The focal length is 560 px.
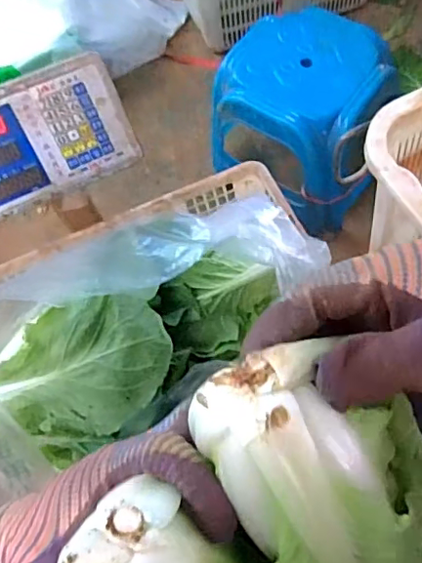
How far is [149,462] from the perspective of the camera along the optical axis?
229mm

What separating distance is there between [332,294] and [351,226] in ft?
2.657

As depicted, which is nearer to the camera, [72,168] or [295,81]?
[72,168]

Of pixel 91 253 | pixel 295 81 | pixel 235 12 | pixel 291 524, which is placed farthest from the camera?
pixel 235 12

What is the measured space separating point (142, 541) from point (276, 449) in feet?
0.173

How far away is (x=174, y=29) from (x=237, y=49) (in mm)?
396

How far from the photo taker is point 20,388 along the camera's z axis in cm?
63.7

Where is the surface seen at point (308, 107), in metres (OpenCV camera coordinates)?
(0.148, -0.263, 0.815)

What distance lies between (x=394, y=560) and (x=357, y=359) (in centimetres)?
8.1

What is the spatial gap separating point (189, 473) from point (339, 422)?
0.203 ft

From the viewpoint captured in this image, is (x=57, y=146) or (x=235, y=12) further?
(x=235, y=12)

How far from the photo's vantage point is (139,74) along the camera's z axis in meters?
1.161

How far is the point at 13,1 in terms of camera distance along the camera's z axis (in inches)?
43.45

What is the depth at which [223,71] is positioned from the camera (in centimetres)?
87.6

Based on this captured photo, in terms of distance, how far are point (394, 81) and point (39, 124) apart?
0.524m

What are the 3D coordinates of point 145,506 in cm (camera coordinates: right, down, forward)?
(-2.3, 8.0, 20.5)

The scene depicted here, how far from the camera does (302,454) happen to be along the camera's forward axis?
19.4cm

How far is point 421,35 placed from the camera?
114.9cm

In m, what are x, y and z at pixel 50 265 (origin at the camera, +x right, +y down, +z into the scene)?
(-0.180, -0.019, 0.651)

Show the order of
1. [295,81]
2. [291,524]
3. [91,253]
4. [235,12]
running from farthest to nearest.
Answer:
[235,12] > [295,81] > [91,253] > [291,524]

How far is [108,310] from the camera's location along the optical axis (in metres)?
0.620

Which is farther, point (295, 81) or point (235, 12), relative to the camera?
point (235, 12)

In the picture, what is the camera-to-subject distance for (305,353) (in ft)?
0.689
